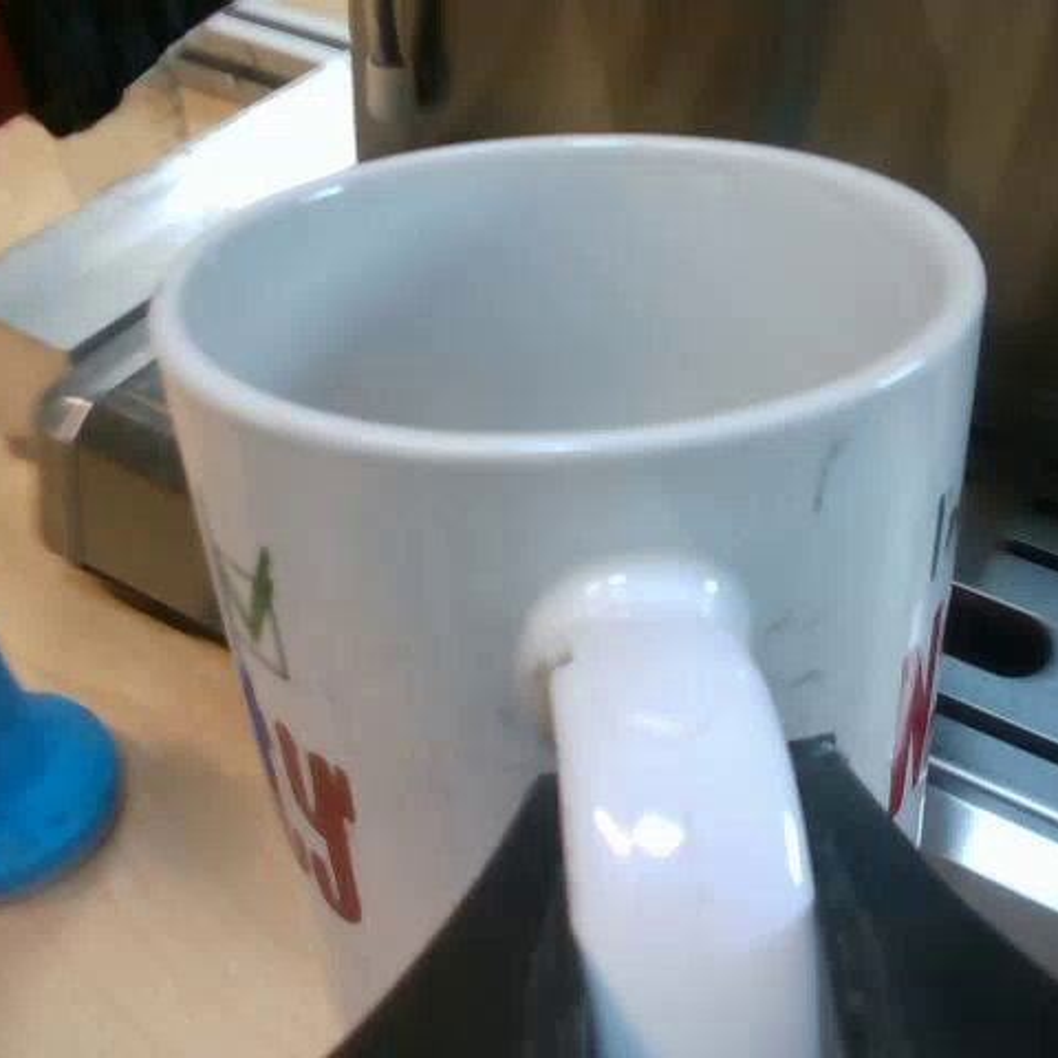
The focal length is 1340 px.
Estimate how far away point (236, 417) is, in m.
0.111
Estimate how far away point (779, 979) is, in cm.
8.6
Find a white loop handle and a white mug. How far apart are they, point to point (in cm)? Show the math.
White loop handle: pixel (691, 887), depth ≈ 8.7 cm
White mug: pixel (538, 519), depth ≈ 10.5 cm
Difference in the image plane ≈ 2.7 cm
Depth difference = 10.5 - 8.7 = 1.8 cm
Distance = sqrt(difference in the image plane^2 + depth difference^2) = sqrt(2.7^2 + 1.8^2) = 3.2 cm
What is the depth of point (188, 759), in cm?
32.4
